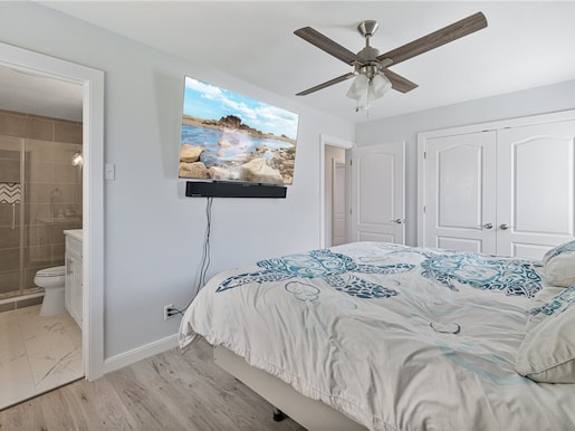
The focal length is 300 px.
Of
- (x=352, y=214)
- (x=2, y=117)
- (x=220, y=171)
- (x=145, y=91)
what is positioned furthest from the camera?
(x=352, y=214)

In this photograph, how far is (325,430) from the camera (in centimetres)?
124

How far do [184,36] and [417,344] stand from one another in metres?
2.39

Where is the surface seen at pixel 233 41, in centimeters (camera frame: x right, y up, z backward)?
(-41, 132, -224)

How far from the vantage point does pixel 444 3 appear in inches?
73.7

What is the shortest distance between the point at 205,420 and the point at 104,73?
2315mm

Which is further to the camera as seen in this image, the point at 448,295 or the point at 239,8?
the point at 239,8

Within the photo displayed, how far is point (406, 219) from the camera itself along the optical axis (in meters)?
4.18

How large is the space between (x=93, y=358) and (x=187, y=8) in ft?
7.83

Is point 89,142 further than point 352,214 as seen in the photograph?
No

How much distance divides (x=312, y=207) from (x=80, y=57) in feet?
9.07

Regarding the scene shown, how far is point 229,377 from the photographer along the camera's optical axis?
2.00 m

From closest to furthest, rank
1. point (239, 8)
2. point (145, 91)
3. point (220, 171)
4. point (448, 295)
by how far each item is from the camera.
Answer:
point (448, 295) < point (239, 8) < point (145, 91) < point (220, 171)

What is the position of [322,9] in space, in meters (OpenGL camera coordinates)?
(0.21, 1.29, -1.88)

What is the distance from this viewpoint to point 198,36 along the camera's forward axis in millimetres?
2149

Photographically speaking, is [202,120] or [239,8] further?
[202,120]

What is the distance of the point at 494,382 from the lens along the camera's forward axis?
871 mm

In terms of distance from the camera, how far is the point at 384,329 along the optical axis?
3.66ft

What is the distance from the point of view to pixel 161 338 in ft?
7.76

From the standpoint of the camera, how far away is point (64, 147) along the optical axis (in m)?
3.58

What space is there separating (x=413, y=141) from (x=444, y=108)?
0.50 metres

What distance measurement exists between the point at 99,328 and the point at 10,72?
2.21 meters

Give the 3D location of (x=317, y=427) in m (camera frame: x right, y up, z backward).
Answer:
(0.12, -0.89, -1.27)
